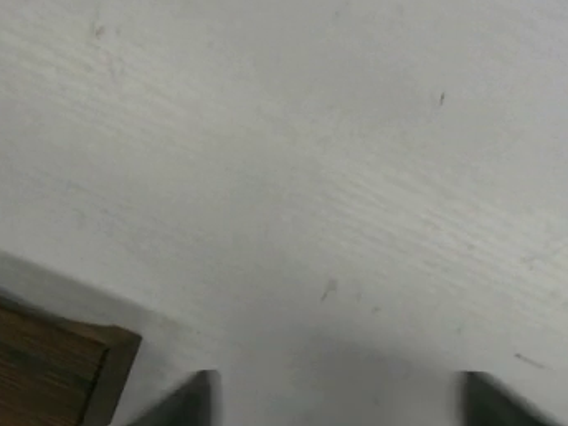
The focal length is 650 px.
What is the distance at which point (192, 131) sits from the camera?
19.8 cm

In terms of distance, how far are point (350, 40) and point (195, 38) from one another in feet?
0.149

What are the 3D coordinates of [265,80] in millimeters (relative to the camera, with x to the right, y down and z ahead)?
(-5, -38, 198)

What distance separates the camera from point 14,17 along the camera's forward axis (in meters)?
0.203

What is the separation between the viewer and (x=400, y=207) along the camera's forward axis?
0.191 m

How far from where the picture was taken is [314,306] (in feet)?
0.623

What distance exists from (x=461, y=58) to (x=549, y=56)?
1.03 inches

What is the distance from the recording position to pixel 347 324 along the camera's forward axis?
0.189m

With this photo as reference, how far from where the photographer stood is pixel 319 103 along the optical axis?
196mm

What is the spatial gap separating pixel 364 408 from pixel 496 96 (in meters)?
0.100

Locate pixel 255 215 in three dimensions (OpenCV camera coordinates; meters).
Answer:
(-0.008, 0.001, 0.194)

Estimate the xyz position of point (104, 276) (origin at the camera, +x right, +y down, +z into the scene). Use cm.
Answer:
(-5.2, 1.9, 19.5)

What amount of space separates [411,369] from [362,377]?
0.015m

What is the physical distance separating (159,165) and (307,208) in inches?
1.78

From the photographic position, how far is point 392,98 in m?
0.195

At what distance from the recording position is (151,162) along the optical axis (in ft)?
0.648

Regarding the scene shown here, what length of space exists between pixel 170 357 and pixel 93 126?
0.071m

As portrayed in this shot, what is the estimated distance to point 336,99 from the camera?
196 mm
